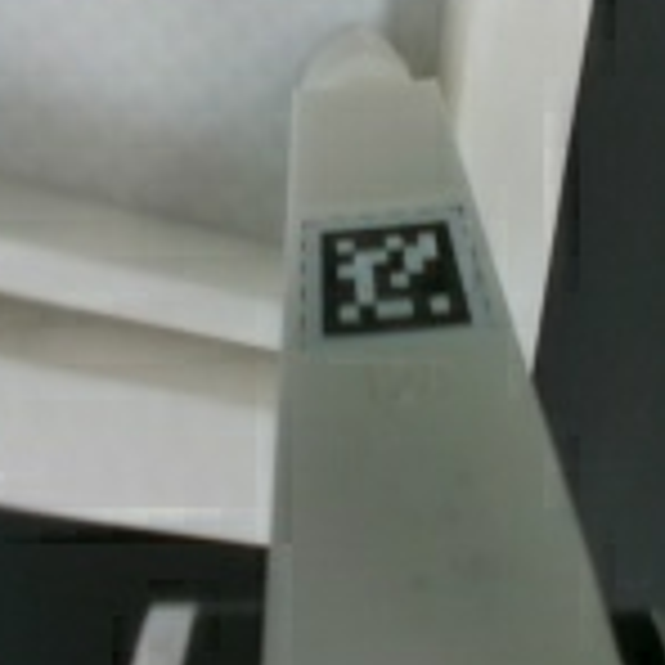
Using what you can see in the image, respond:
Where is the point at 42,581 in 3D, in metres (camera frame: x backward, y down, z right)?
(-0.206, 0.039, -0.081)

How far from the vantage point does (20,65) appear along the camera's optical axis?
17.5cm

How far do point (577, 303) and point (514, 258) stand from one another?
0.046m

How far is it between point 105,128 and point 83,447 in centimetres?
4.6

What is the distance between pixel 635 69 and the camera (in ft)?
0.624

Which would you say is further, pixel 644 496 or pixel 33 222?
pixel 644 496

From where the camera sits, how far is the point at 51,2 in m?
0.173

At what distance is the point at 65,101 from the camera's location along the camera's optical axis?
17.8 centimetres

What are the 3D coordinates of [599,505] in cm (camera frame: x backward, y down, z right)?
(-21.9, 3.0, 8.3)

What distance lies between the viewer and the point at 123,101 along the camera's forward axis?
0.587 ft

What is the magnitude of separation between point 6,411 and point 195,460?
0.041 m

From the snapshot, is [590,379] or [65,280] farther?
[590,379]

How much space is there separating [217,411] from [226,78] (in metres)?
0.048

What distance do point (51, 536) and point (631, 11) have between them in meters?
0.179

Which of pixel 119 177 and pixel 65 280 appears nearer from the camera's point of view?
pixel 65 280

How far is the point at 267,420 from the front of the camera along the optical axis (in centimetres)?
16.8

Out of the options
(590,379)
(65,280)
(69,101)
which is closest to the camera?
(65,280)

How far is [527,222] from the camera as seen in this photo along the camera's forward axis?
0.544 ft

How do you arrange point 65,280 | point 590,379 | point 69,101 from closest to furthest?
point 65,280 < point 69,101 < point 590,379

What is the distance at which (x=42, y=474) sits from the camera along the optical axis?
16.6 cm

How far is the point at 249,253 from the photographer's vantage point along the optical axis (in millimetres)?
180

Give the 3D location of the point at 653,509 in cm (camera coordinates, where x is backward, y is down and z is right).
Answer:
(-22.1, 3.2, 10.2)

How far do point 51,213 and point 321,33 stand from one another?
2.70 inches
